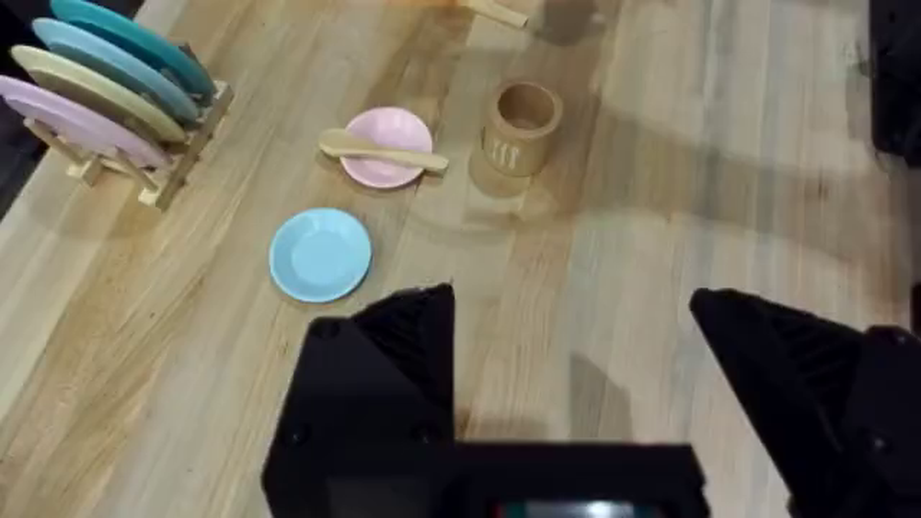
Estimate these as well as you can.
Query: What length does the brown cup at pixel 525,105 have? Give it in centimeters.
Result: Approx. 7.5 centimeters
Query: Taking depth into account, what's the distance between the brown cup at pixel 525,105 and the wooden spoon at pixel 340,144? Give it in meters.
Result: Approx. 0.157 meters
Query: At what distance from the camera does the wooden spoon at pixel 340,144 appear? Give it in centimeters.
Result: Approx. 43.8 centimeters
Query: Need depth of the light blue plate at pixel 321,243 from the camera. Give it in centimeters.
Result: Approx. 41.9 centimeters
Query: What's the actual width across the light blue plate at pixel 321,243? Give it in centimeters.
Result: Approx. 7.8 centimeters
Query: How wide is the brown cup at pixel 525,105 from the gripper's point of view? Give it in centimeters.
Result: Approx. 5.2 centimeters
